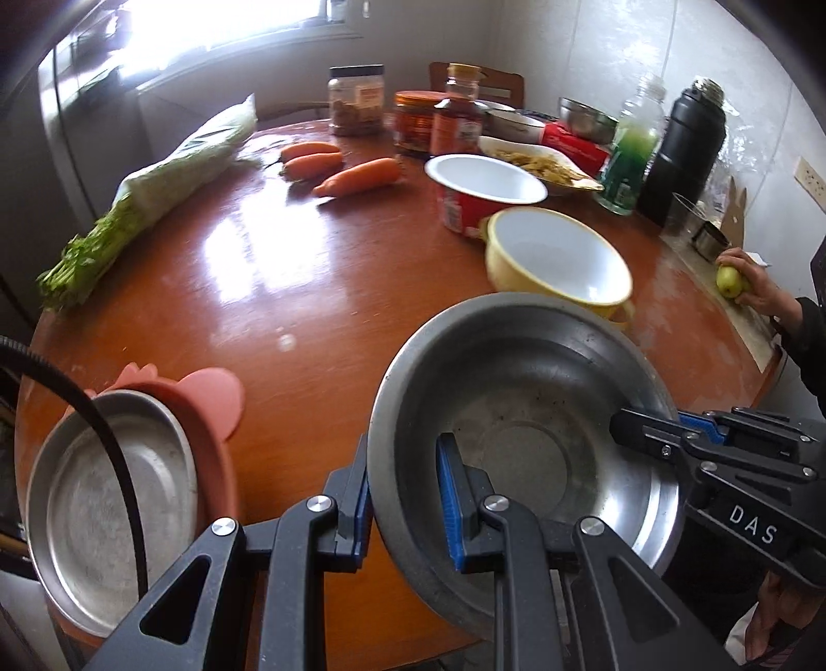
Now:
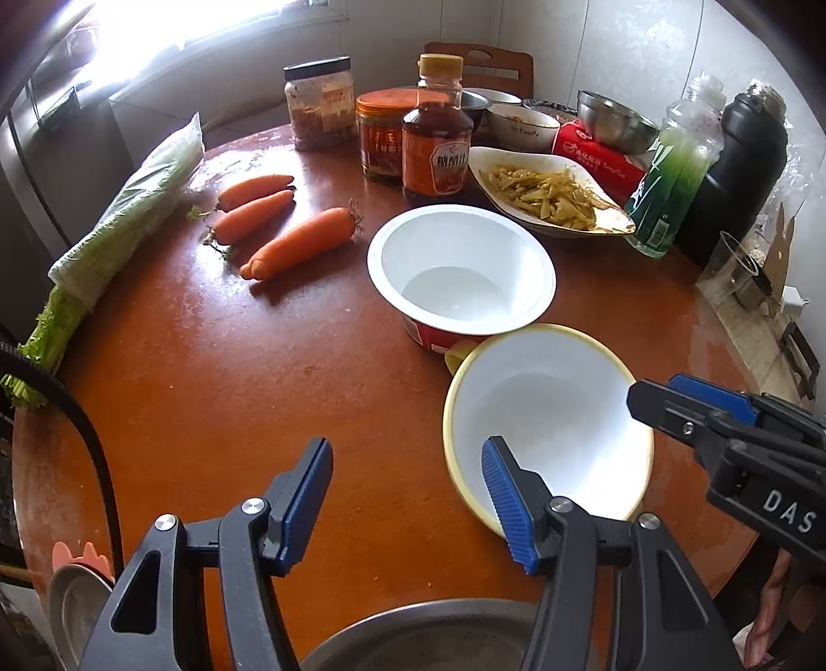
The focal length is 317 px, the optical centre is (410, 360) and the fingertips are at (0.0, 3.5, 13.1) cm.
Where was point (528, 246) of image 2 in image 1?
[527, 177]
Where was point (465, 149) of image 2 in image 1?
[479, 130]
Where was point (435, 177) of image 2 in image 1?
[457, 146]
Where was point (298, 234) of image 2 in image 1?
[360, 170]
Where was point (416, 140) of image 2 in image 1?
[444, 120]
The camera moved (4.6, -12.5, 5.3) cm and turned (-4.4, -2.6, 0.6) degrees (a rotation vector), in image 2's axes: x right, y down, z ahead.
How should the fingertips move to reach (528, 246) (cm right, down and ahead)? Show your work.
Match in image 1: (527, 177)
Lens distortion: too large to triangulate
Estimated depth ≈ 18.4 cm
Right of the camera ≈ 7.6 cm
Down from the camera ≈ -7.3 cm
Offset = (right, down, depth) − fingertips = (7.6, -7.3, 18.4) − (0.0, 3.5, 13.1) = (7.6, -10.8, 5.3) cm
Is that point where the fingertips would close? no
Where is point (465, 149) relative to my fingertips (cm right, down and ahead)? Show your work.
Match in image 1: (479, 130)
Lens distortion: too large to triangulate
Estimated depth ≈ 22.8 cm
Right of the camera ≈ 4.8 cm
Down from the camera ≈ -18.4 cm
Offset = (right, down, depth) − fingertips = (4.8, -18.4, 22.8) − (0.0, 3.5, 13.1) = (4.8, -21.9, 9.7) cm
Is that point where the fingertips would close? no
